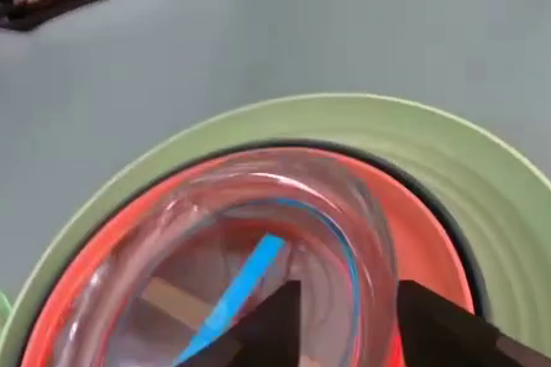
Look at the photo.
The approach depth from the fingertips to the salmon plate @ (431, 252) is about 6cm.
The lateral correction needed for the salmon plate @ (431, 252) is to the right.
